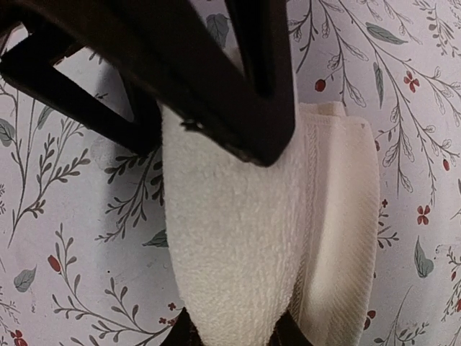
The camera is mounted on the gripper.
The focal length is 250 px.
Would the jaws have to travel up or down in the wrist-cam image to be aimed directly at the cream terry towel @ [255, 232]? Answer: up
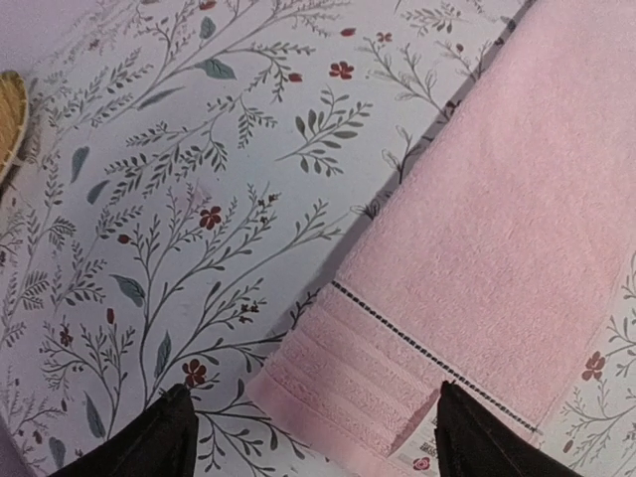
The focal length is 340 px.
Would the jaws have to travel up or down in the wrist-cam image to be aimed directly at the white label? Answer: down
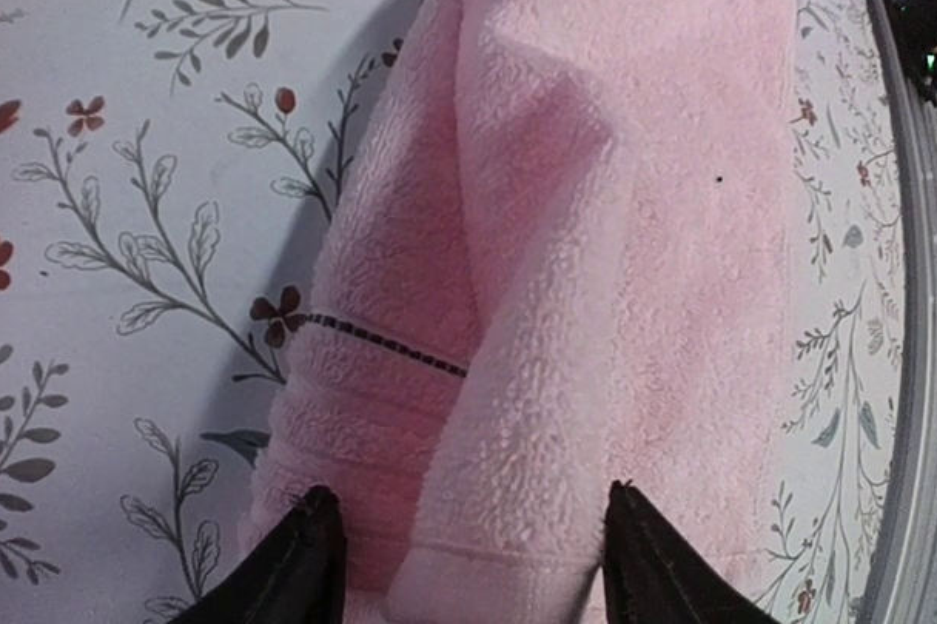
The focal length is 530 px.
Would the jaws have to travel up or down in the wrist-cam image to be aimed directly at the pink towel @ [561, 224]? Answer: up
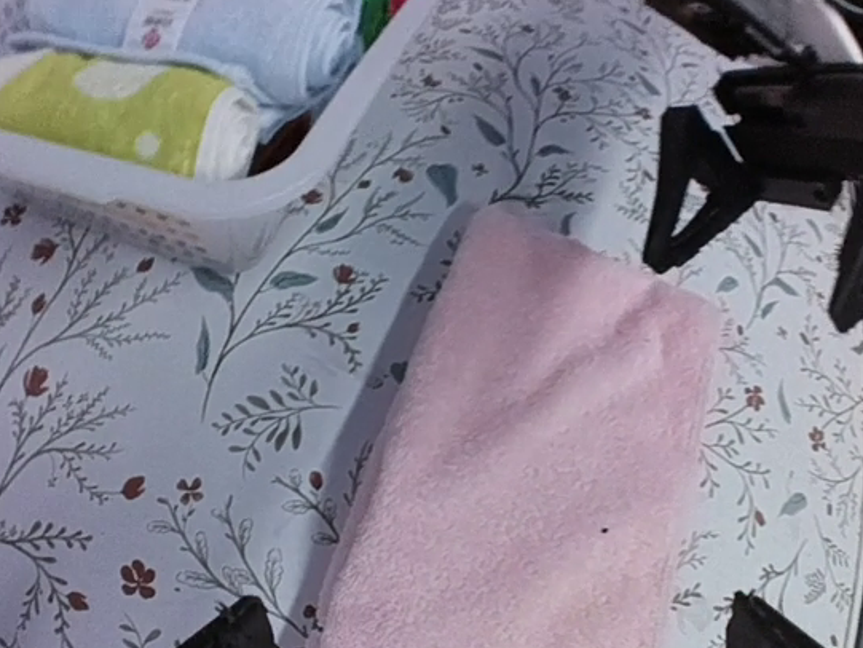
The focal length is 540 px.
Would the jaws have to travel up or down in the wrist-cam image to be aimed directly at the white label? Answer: up
